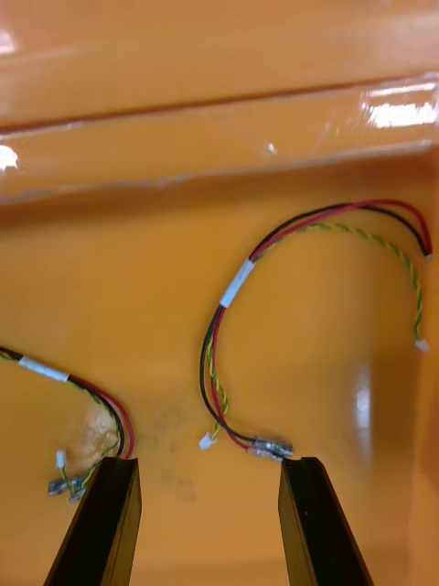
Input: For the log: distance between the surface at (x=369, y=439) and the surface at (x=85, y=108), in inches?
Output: Approx. 7.9 inches.
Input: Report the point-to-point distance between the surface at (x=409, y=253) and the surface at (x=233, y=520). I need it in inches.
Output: Approx. 7.0 inches.
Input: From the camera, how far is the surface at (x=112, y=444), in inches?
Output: Approx. 7.6 inches.
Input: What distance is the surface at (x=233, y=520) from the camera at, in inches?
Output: Approx. 8.3 inches.
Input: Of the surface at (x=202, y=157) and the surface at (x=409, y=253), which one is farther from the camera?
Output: The surface at (x=409, y=253).
